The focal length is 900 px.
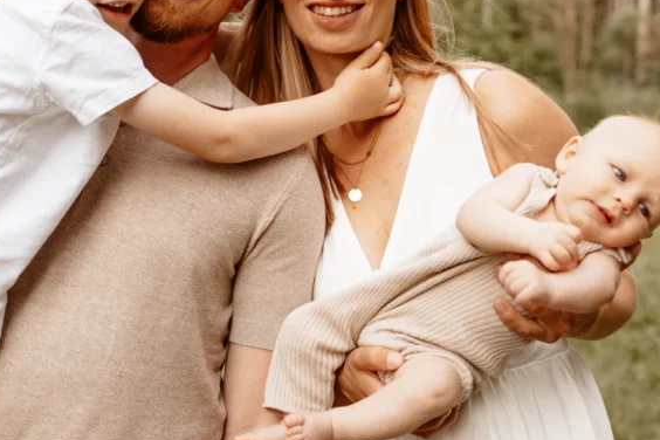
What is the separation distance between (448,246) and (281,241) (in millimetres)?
373

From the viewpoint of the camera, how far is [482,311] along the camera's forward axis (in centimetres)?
197

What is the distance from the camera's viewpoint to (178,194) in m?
1.88

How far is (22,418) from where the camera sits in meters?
1.76

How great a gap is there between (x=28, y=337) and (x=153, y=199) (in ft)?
1.24

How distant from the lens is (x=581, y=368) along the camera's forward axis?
2260mm

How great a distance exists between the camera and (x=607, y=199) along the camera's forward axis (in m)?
1.91

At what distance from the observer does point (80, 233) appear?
1.83 m

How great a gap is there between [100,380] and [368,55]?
1046 millimetres

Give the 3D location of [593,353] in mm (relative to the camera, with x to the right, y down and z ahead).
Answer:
(1771, 902, 6217)

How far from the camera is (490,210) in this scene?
195cm

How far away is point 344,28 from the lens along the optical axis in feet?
7.58

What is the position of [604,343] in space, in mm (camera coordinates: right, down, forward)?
(1904, 859, 6430)

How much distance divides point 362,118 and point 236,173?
1.30ft

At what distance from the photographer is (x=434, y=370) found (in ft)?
6.28

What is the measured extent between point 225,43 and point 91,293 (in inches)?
43.6

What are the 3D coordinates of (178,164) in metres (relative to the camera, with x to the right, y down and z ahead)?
(-0.33, -0.12, 1.92)

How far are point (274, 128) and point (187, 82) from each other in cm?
31
